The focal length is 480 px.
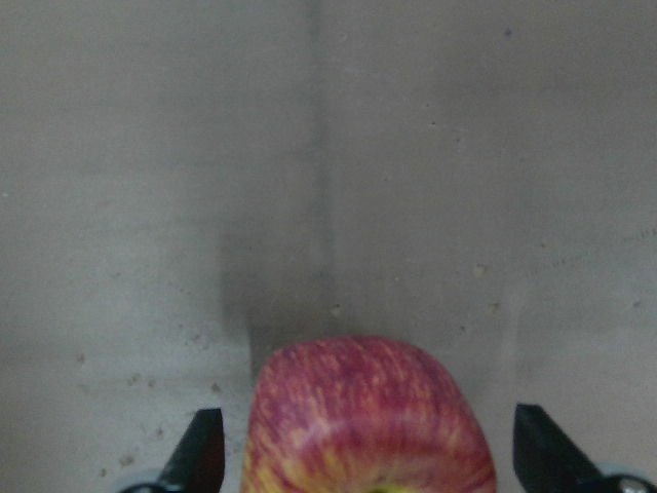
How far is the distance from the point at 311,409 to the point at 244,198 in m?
0.078

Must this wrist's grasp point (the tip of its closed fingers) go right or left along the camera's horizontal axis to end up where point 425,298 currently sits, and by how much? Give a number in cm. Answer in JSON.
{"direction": "right", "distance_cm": 2.1}

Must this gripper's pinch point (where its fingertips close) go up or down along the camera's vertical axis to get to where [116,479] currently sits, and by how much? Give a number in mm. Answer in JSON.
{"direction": "down", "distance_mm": 24}

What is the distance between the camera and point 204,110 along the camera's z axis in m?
0.155

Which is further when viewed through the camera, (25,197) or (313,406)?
(25,197)

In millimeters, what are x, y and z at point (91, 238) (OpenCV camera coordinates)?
(-80, -3, 160)

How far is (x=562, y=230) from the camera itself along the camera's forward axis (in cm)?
16.1

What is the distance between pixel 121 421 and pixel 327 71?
0.139 metres

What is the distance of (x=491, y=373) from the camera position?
0.166m

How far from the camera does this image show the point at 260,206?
0.159 m

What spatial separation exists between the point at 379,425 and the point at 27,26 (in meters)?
0.161

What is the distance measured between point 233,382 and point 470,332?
0.084 m

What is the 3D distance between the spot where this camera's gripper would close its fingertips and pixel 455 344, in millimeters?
40

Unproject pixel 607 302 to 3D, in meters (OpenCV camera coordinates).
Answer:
(0.096, 0.019, 0.164)

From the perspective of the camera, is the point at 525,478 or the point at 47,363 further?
the point at 47,363

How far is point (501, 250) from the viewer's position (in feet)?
0.530

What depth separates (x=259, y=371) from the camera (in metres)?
0.165

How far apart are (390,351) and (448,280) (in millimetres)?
47

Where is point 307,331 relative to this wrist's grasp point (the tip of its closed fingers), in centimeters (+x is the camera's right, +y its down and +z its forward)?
(-2.0, -2.9, 0.3)

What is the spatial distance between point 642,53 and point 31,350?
0.228 meters

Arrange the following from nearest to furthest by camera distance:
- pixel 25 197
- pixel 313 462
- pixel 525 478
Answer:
pixel 313 462 < pixel 525 478 < pixel 25 197

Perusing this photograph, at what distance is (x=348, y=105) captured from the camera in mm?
156

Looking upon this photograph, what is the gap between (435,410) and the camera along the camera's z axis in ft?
0.349

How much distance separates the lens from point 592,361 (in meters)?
0.166

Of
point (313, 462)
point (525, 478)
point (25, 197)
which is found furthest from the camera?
point (25, 197)

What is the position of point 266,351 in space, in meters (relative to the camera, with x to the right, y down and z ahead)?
(-0.022, 0.036, 0.164)

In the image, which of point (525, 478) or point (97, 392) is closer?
point (525, 478)
